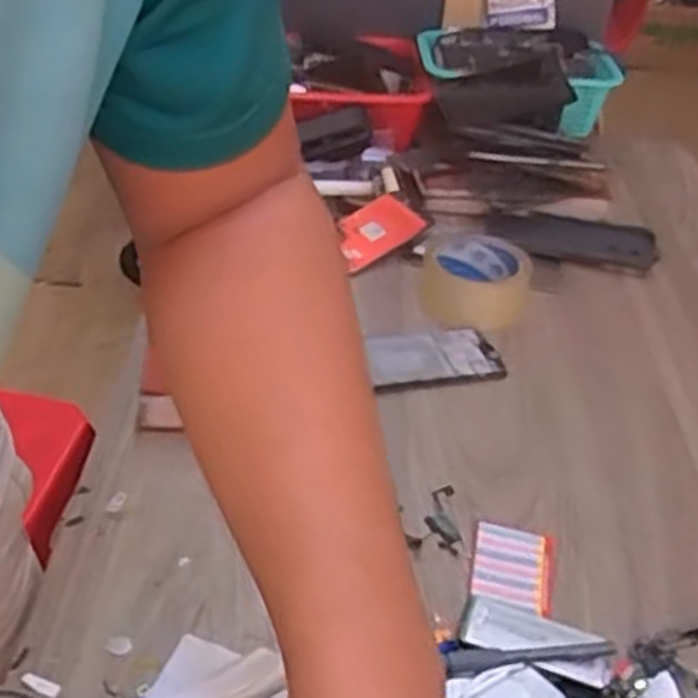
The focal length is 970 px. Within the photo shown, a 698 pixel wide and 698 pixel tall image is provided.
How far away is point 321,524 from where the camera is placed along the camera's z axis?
14.41 inches

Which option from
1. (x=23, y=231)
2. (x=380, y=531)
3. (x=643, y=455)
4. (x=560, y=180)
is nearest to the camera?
(x=23, y=231)

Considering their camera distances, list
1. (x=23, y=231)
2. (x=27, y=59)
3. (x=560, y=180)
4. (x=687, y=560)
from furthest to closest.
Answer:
(x=560, y=180) > (x=687, y=560) > (x=23, y=231) > (x=27, y=59)

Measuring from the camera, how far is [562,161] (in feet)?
3.56

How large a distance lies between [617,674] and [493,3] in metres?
0.91

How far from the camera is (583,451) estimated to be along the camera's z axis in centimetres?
79.4

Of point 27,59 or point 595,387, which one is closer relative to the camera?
point 27,59

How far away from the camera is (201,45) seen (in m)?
0.34

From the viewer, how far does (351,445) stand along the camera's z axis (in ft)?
1.27

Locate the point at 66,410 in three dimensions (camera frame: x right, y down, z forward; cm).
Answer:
(-20.9, 4.6, 70.0)

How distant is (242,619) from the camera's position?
1.980ft

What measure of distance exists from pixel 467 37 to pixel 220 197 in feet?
3.06

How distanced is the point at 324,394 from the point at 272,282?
5.1cm

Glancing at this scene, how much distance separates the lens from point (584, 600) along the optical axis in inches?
25.56

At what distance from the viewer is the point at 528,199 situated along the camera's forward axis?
3.592ft

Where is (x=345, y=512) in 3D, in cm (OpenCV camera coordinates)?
(-0.2, 6.3, 36.9)

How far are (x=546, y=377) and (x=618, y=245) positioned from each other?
0.867 feet

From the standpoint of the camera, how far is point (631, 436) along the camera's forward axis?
815 millimetres

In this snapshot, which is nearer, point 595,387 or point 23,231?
point 23,231

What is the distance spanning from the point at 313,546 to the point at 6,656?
0.982 feet

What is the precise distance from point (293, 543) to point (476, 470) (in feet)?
1.32

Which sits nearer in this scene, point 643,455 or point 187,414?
point 187,414

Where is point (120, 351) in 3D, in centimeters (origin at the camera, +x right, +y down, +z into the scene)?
(-18.4, 0.2, 76.5)
